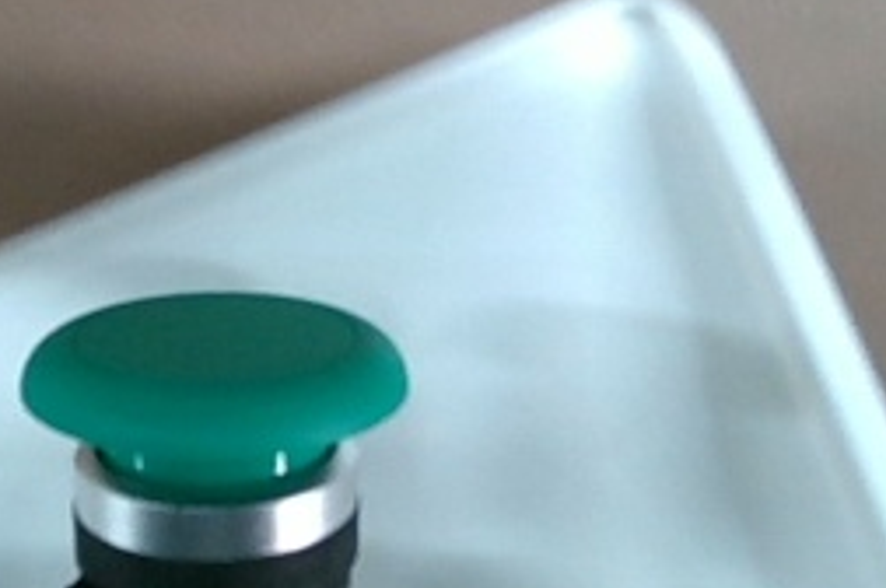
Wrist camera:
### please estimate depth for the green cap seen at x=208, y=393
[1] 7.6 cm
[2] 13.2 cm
2

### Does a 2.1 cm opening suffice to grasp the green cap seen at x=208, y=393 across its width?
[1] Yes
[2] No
2

